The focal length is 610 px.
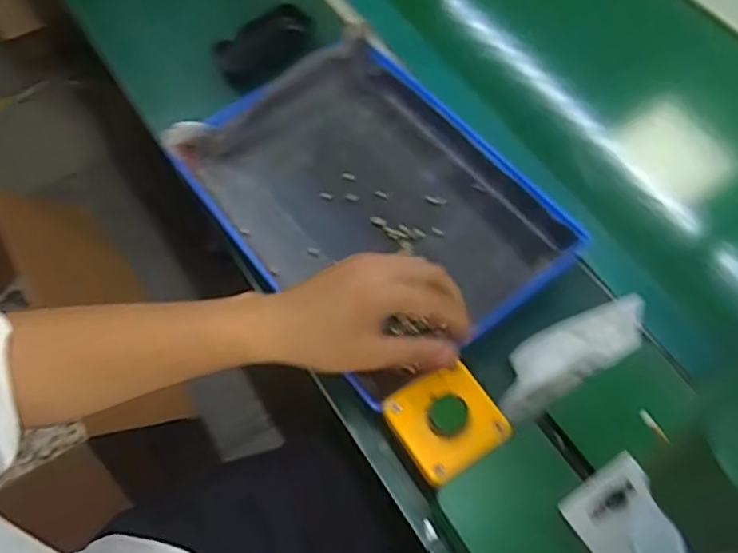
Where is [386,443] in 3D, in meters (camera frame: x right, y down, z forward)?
(0.014, 0.132, 0.479)

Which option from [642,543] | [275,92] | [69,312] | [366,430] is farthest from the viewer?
[275,92]

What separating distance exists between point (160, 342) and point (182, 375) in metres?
0.032

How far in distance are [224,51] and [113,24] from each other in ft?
0.762

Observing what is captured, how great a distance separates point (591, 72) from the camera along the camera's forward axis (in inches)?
31.36

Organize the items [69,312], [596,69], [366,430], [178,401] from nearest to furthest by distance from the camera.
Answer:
1. [69,312]
2. [366,430]
3. [596,69]
4. [178,401]

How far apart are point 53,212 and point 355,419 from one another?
946 mm

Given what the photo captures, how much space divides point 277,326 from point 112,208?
125.7 centimetres

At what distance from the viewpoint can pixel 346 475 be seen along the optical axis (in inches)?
23.24

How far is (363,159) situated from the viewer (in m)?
0.597

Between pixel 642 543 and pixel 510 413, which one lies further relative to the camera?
pixel 510 413

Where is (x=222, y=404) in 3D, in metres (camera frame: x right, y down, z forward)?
(-0.317, 0.277, 1.311)

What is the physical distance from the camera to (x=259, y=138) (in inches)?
24.03

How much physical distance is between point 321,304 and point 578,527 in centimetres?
21.5

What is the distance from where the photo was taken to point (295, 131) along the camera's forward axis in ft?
2.033

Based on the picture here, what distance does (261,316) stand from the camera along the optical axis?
1.383 ft

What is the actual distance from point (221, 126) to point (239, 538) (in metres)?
0.389

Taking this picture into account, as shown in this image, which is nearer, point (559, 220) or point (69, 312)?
point (69, 312)

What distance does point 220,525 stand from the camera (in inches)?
22.34

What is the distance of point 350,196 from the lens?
0.573 metres

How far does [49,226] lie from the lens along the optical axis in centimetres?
116.2

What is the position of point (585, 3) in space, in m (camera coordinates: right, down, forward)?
(0.262, -0.330, 0.732)

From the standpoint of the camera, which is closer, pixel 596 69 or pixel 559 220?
pixel 559 220
